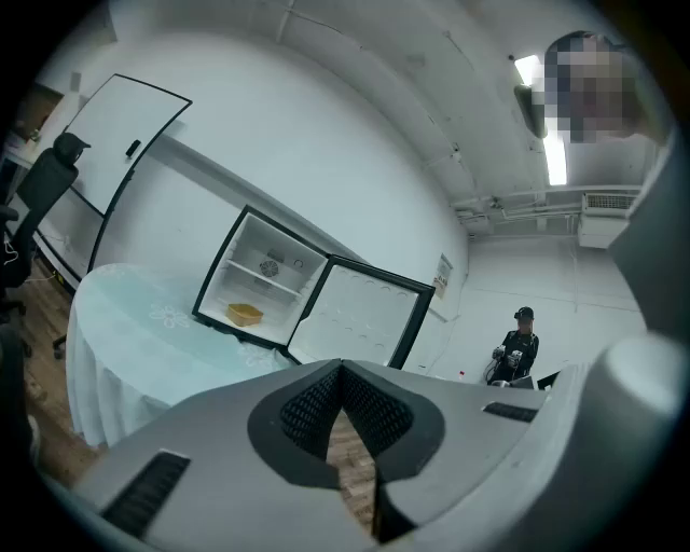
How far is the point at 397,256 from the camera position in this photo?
1571 mm

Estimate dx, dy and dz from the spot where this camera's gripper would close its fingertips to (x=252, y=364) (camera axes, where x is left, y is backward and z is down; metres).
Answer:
(0.314, -0.344, 0.241)

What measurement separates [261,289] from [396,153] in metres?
1.875

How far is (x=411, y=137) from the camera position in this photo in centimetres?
150.1

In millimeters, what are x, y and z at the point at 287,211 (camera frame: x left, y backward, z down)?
(427, -1108, -469)

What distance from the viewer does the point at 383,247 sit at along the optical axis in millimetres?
1478

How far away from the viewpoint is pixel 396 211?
1.535 meters

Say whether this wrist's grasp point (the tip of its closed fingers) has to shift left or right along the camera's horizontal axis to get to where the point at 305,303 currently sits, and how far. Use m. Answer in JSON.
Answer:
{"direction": "left", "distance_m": 0.177}

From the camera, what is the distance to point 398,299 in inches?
19.85

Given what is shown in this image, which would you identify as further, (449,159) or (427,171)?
(427,171)

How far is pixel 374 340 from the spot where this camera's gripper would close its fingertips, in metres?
0.421

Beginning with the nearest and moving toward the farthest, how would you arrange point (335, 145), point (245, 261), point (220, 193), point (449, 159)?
point (245, 261)
point (220, 193)
point (335, 145)
point (449, 159)

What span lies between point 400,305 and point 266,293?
64.4 cm

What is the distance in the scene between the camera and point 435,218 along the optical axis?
1879mm

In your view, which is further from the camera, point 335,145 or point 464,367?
point 464,367

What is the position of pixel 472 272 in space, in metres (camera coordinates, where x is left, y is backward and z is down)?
(-2.100, -2.295, -0.060)

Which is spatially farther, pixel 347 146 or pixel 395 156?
pixel 395 156

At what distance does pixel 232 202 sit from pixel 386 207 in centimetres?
130.8

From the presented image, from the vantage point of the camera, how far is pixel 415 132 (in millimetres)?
1411

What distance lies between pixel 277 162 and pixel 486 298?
2.966 m

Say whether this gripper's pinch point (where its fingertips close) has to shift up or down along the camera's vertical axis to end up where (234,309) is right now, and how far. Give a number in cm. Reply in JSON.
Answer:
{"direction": "down", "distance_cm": 9.4}

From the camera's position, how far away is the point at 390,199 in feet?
4.903

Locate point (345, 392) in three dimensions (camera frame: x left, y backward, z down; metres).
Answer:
(0.000, -0.093, 0.077)

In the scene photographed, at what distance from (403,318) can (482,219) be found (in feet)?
8.582

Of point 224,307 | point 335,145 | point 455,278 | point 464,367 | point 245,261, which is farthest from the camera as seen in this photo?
point 455,278

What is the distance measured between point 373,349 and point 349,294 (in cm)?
20.6

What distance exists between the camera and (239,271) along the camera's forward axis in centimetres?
71.0
